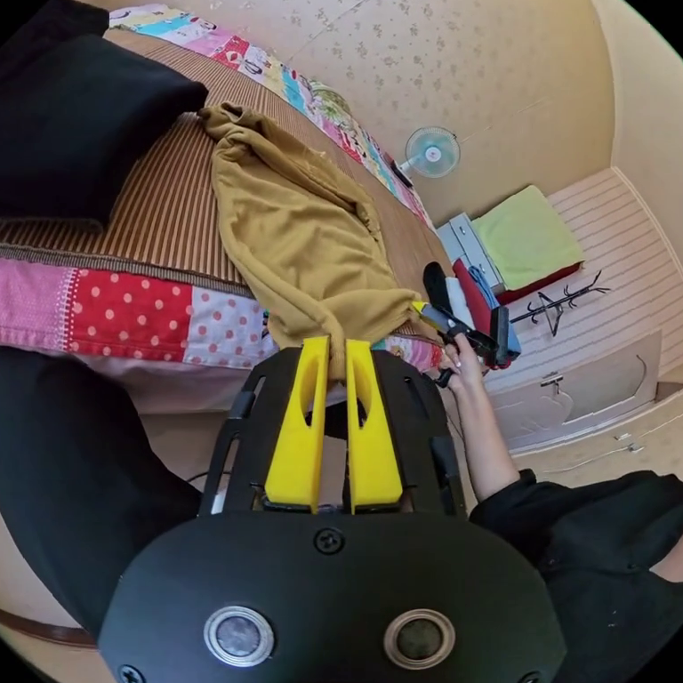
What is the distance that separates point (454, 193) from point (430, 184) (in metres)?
0.319

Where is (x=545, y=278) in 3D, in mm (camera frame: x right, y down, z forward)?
(2140, -664, 2060)

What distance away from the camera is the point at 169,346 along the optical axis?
0.744 feet

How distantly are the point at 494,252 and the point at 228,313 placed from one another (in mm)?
2794

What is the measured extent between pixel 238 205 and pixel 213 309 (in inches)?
6.70

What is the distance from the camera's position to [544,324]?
2126 millimetres

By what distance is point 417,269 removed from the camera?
3.030 feet

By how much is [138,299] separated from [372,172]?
1.247 metres

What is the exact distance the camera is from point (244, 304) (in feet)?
0.947

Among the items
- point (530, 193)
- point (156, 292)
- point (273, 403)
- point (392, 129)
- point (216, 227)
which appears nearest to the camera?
point (273, 403)

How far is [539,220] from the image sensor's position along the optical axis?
6.327 feet

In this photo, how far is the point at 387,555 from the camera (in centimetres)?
4.2

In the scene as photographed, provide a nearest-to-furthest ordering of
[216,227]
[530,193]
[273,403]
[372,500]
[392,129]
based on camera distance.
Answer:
[372,500] → [273,403] → [216,227] → [392,129] → [530,193]

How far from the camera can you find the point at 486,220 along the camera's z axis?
2.321m

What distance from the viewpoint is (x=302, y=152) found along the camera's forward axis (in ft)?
1.618

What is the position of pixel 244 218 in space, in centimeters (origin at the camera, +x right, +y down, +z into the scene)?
(-14.0, -17.8, 32.1)

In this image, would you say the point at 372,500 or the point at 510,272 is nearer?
the point at 372,500

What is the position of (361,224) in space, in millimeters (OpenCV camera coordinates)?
(55, -324, 650)

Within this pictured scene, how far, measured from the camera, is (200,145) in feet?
1.034

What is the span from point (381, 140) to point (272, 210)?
1.858 meters

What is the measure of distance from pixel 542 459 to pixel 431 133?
7.881 feet

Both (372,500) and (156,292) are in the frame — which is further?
(156,292)

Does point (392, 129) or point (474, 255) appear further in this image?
point (474, 255)
